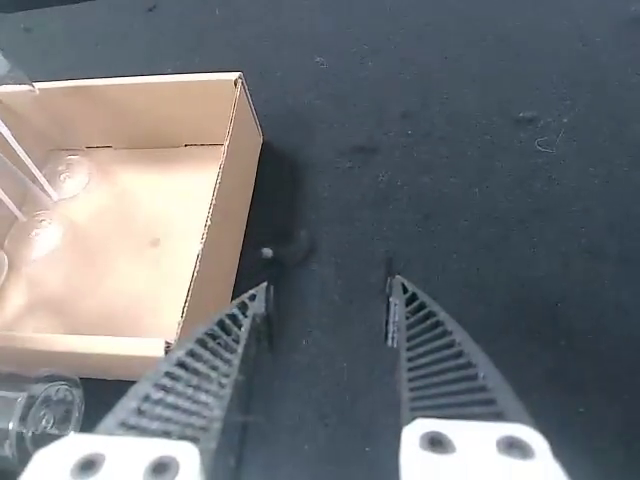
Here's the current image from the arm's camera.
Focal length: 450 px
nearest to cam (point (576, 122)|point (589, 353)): point (589, 353)
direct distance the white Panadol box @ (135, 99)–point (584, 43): not in frame
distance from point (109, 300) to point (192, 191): 82 mm
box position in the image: (131, 230)
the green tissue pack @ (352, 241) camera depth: not in frame
